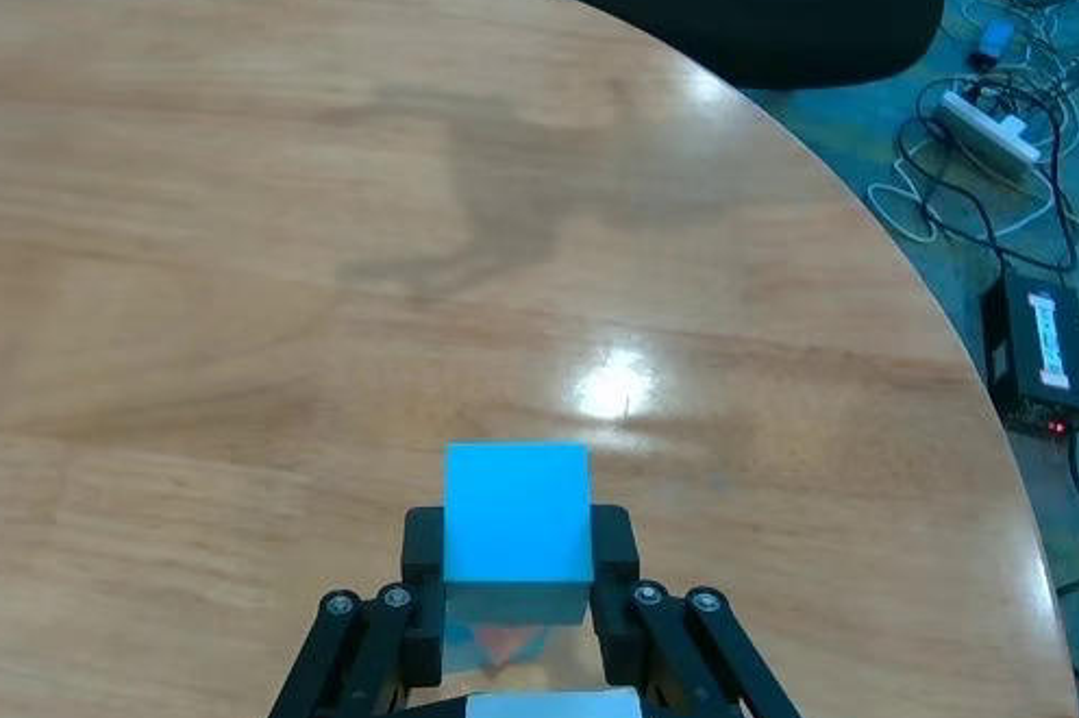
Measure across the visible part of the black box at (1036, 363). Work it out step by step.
Physical size ≈ 23.1 cm
Endpoints: (1022, 276), (1048, 433)
Apparent size = √((1048 - 1022)² + (433 - 276)²) = 159 px
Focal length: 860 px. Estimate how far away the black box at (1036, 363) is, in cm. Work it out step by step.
Depth = focal length × physical size / apparent size = 860 × 23.1 / 159 = 124.9 cm
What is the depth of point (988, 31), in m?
1.676
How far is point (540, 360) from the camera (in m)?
0.305
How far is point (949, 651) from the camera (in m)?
0.250
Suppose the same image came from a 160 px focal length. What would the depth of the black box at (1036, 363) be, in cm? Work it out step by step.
Depth = focal length × physical size / apparent size = 160 × 23.1 / 159 = 23.2 cm
